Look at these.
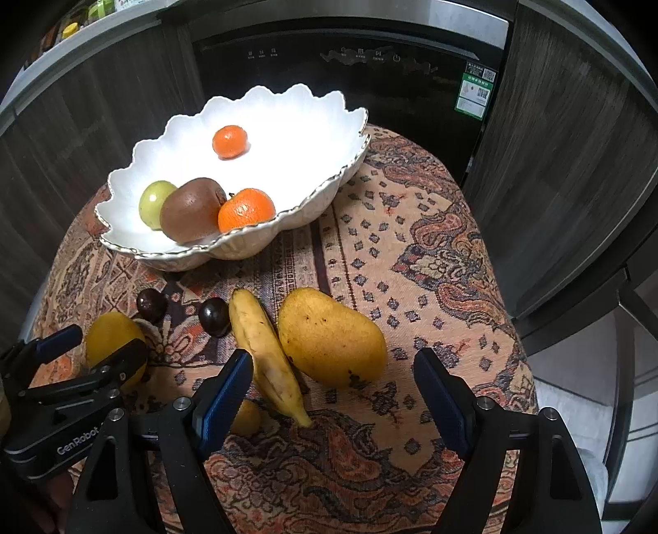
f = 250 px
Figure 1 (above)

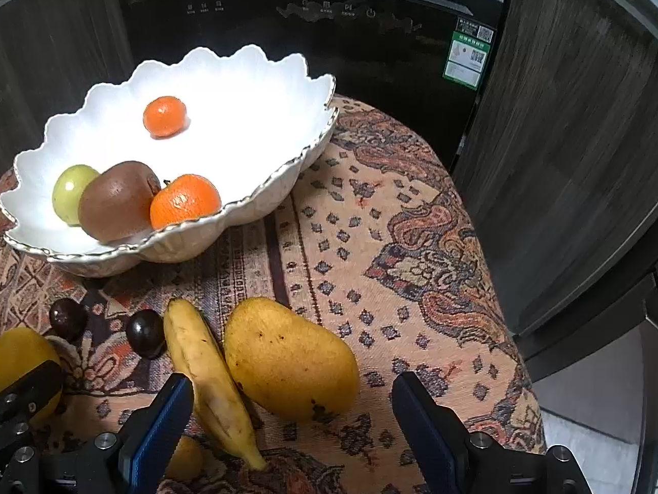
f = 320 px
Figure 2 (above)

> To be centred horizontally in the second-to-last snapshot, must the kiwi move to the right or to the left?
right
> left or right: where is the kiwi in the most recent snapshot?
left
